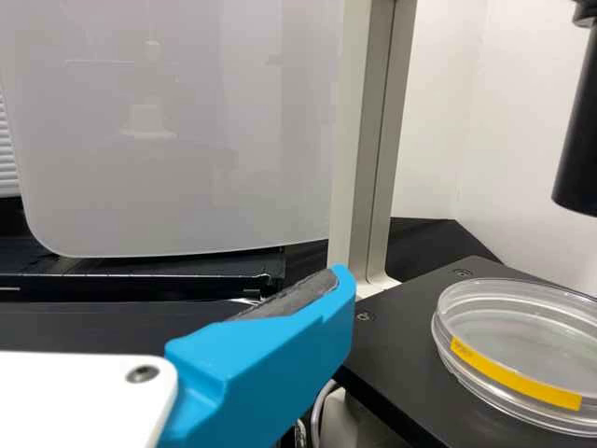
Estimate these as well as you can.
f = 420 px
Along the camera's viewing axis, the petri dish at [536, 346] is 20 centimeters out.
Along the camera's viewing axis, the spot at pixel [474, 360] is 17 centimeters out.
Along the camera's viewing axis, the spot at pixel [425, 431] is 15 centimeters out.
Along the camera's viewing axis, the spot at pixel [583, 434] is 15 centimeters out.
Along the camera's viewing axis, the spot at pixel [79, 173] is 33 centimeters out.
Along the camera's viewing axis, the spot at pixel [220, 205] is 35 centimeters out.
